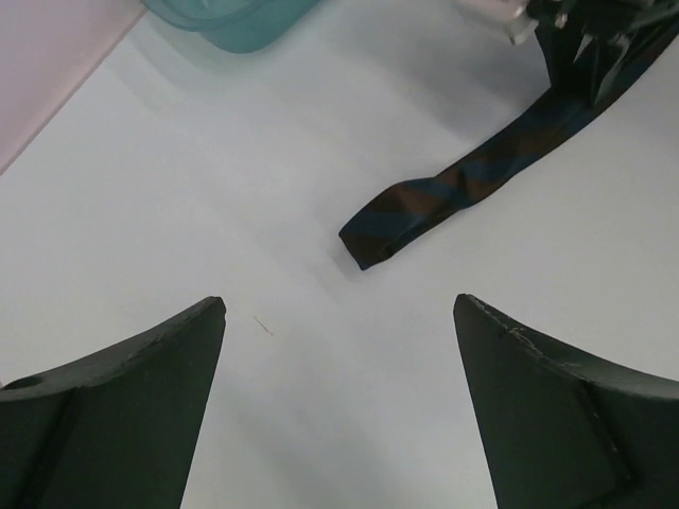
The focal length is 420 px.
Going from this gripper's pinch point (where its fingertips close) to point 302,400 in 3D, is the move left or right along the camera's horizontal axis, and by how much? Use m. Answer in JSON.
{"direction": "left", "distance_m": 0.032}

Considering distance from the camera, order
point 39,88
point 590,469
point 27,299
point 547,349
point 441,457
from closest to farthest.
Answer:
point 590,469 → point 547,349 → point 441,457 → point 27,299 → point 39,88

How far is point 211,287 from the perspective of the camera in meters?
0.391

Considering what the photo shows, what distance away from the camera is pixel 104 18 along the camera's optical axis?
493 mm

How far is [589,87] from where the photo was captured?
1.014ft

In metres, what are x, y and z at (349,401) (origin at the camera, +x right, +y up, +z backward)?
(0.005, -0.116, -0.334)

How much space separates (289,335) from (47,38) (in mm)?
444

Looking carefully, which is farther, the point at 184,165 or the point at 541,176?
the point at 184,165

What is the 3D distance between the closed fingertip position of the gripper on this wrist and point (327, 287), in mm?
212

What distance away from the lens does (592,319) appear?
0.303m

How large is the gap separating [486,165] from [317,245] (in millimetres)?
158

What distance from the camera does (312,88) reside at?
0.414 metres

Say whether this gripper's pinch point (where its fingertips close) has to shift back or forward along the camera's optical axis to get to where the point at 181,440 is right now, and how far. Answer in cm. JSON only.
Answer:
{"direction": "back", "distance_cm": 3.8}

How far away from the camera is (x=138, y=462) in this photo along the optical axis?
0.288 feet

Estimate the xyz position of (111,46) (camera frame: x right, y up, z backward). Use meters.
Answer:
(-0.287, 0.263, -0.509)

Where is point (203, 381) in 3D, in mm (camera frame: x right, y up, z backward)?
(-43, -38, -128)

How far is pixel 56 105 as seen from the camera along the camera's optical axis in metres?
0.510

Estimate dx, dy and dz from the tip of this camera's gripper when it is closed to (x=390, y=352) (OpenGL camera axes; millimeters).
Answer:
(40, -59, -185)

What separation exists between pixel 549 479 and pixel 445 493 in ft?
0.832

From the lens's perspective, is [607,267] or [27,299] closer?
[607,267]

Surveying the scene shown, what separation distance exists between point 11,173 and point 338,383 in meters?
0.482

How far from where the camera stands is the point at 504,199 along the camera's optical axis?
0.340 metres

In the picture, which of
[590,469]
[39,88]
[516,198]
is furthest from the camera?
[39,88]

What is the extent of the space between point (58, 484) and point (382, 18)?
450 millimetres

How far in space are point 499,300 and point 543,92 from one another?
0.184 meters

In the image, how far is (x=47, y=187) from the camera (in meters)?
0.480

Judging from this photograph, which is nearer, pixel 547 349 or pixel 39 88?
pixel 547 349
